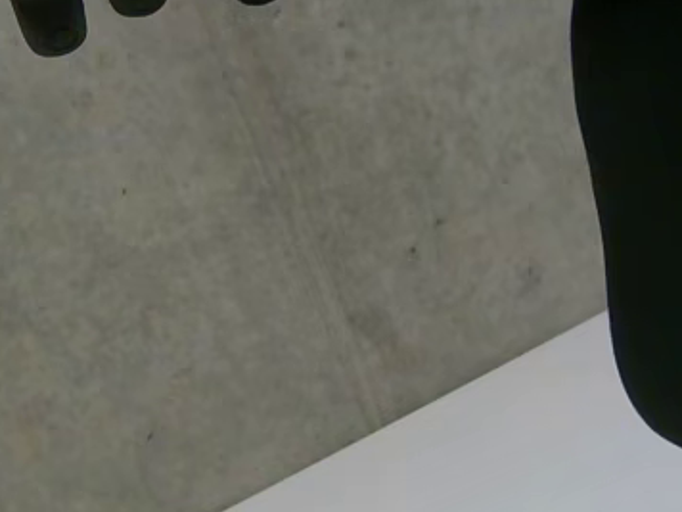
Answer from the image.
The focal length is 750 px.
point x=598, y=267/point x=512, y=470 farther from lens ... point x=598, y=267
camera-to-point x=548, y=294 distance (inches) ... 32.0
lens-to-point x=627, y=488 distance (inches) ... 21.9
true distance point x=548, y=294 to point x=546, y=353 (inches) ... 2.6
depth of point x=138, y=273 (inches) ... 26.3
